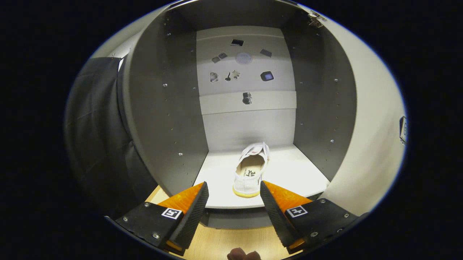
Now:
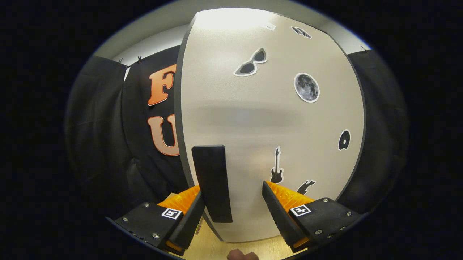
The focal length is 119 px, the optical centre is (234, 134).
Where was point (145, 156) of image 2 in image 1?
hidden
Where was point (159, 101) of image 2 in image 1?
hidden
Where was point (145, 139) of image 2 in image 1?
hidden
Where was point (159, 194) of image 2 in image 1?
hidden
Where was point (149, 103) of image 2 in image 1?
hidden
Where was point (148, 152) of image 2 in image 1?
hidden
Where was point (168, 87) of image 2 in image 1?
hidden
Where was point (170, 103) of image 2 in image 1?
hidden
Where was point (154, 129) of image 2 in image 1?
hidden
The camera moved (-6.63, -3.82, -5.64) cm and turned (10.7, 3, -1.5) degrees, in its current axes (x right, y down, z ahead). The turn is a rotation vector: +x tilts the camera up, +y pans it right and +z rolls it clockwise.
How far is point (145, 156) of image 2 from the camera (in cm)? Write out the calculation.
Same point in image 1: hidden, so can't triangulate
Estimated depth ≈ 62.8 cm
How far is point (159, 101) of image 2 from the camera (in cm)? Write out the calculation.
Same point in image 1: hidden, so can't triangulate
Estimated depth ≈ 55.4 cm
